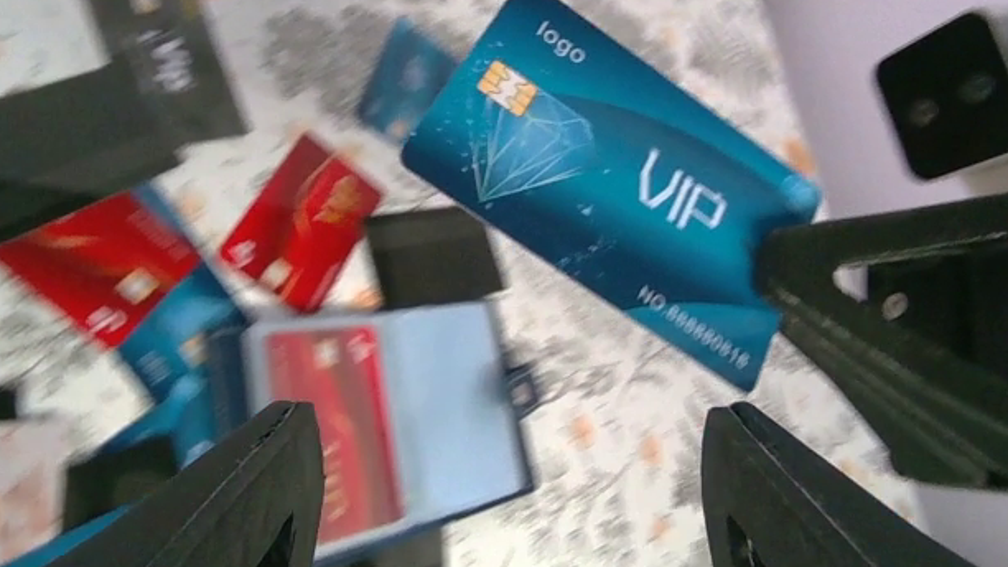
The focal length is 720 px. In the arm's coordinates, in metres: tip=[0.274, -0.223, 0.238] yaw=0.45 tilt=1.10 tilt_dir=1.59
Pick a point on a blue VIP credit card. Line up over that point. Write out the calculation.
Blue VIP credit card: pixel (608, 178)
Going straight down, the gripper lands at: (115, 526)
Offset right in the image ≈ 0.032 m
Offset up in the image ≈ 0.055 m
Image right, in the arm's axes = (cos(yaw), sin(yaw)) = (cos(0.45), sin(0.45)) = (0.900, 0.435)
Image up, in the arm's axes = (-sin(yaw), cos(yaw)) = (-0.435, 0.900)
Move = offset right × image right + offset up × image up = 0.032 × (0.900, 0.435) + 0.055 × (-0.435, 0.900) = (0.005, 0.063) m
Target = tip + move = (0.274, -0.223) + (0.005, 0.063) = (0.279, -0.160) m
Distance to move = √(0.005² + 0.063²) = 0.063 m
Lined up already (within 0.02 m)? 0.063 ≥ 0.02, so no
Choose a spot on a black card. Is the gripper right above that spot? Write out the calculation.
Black card: pixel (160, 56)
Going straight down, the gripper lands at: (115, 526)
Offset right in the image ≈ -0.028 m (measured in the arm's xy plane; from this camera angle, the point appears right of the landing spot)
Offset up in the image ≈ 0.197 m
Image right, in the arm's axes = (cos(yaw), sin(yaw)) = (cos(0.45), sin(0.45)) = (0.900, 0.435)
Image up, in the arm's axes = (-sin(yaw), cos(yaw)) = (-0.435, 0.900)
Move = offset right × image right + offset up × image up = -0.028 × (0.900, 0.435) + 0.197 × (-0.435, 0.900) = (-0.111, 0.165) m
Target = tip + move = (0.274, -0.223) + (-0.111, 0.165) = (0.163, -0.058) m
Distance to move = √((-0.111)² + 0.165²) = 0.199 m
Lined up (within 0.02 m)? 0.199 ≥ 0.02, so no
